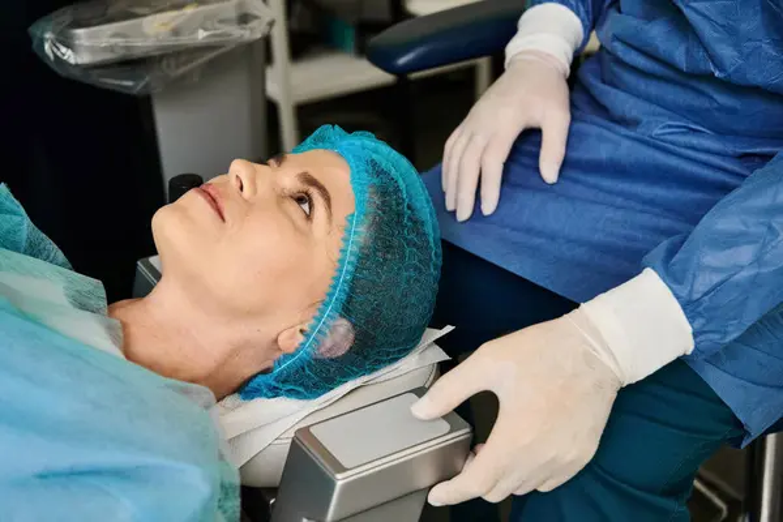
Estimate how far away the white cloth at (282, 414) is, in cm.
97.2
